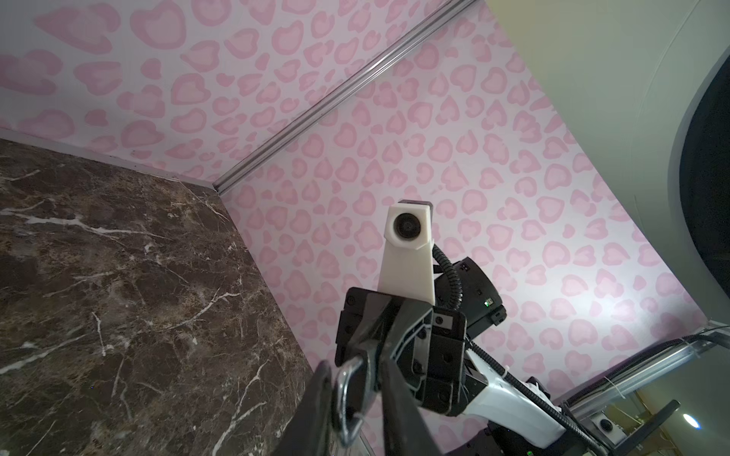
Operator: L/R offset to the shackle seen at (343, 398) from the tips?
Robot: left by 3 mm
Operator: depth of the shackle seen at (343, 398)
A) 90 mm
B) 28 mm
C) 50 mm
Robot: A
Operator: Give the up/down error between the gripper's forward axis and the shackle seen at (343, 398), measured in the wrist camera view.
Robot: down by 3 mm
